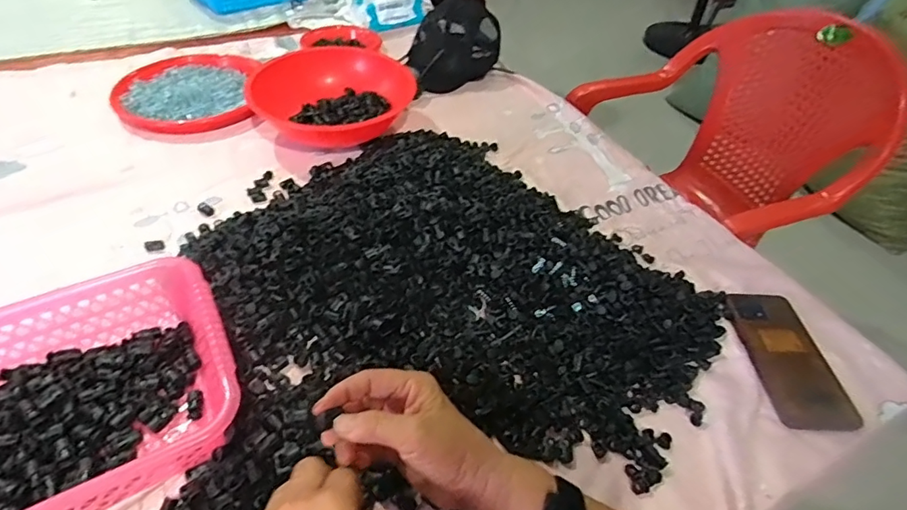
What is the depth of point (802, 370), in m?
0.521
